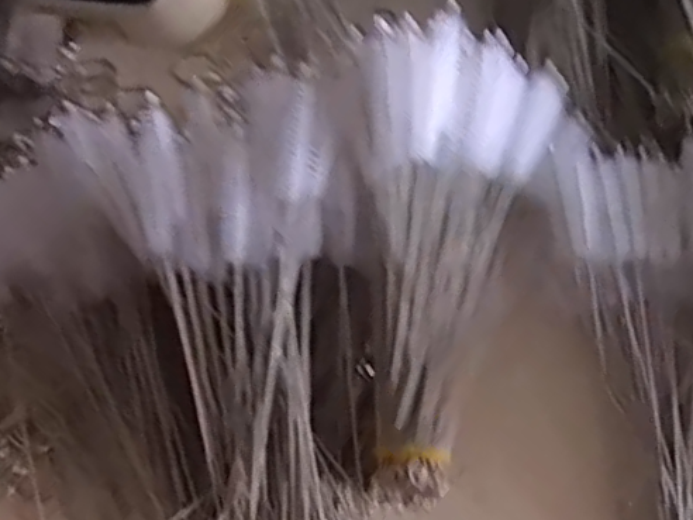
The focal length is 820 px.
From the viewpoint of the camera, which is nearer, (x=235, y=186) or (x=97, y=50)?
(x=235, y=186)

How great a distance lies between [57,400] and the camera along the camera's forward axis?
416 millimetres

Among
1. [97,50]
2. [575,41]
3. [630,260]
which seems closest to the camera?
[630,260]

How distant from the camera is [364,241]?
0.376m

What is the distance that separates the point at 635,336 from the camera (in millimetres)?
385

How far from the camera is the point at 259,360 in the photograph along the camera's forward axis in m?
0.358

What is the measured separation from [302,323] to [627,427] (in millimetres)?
165

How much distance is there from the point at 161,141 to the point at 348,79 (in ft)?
0.281

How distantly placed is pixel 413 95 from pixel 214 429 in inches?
6.58

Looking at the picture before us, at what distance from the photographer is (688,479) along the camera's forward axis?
0.363m

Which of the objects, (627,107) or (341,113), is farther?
(627,107)

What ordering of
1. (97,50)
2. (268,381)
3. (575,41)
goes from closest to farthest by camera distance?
(268,381) < (575,41) < (97,50)

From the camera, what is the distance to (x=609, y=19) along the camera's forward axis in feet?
1.534

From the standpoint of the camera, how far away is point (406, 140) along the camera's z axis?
0.348 m

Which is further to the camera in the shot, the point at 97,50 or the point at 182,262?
the point at 97,50

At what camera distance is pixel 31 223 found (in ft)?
1.404

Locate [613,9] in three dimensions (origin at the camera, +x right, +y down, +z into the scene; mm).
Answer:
(155, -146, 475)

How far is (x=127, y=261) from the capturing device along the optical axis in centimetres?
40.9

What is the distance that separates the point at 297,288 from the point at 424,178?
0.073m

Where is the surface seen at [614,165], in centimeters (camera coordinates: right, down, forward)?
(13.4, -4.7, 40.5)

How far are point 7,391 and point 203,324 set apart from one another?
4.75 inches

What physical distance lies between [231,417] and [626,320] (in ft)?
0.624

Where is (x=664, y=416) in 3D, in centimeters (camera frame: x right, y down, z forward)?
(15.0, 7.4, 37.6)
